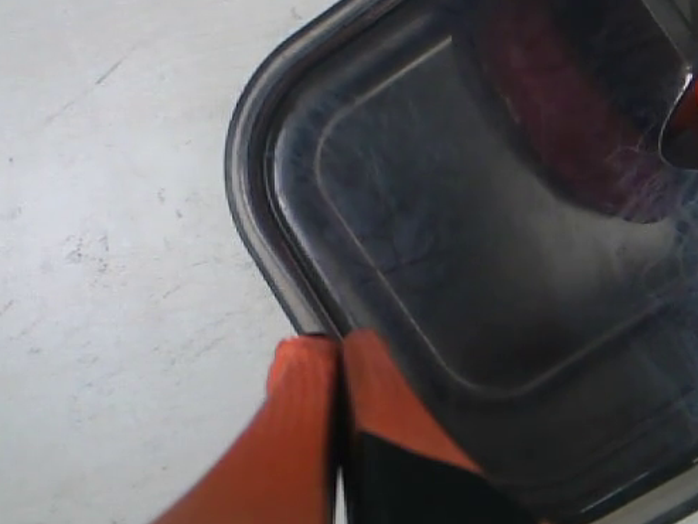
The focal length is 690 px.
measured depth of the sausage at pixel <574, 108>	23.7 centimeters
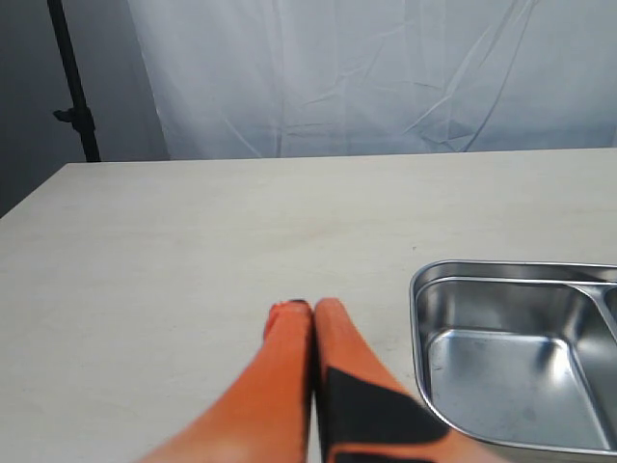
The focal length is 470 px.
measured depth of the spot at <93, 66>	72.8 centimeters
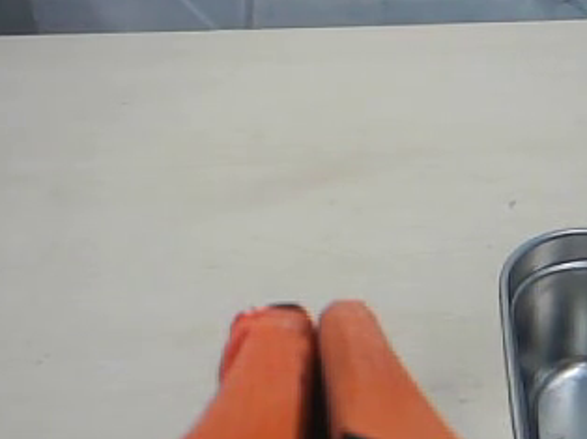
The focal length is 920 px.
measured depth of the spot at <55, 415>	38.8 centimeters
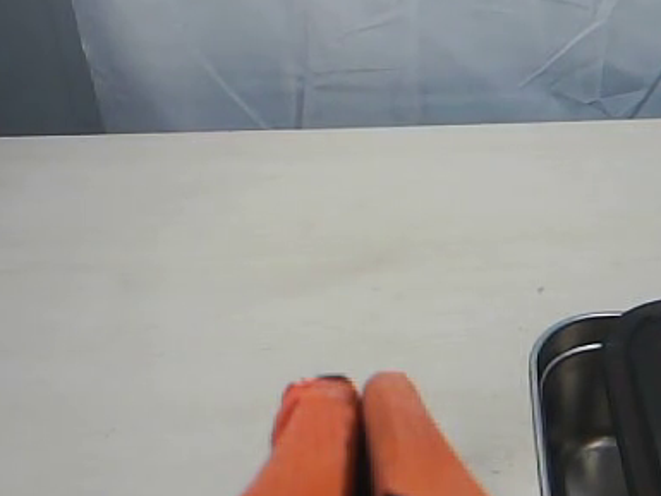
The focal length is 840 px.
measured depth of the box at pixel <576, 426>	36.4 centimeters
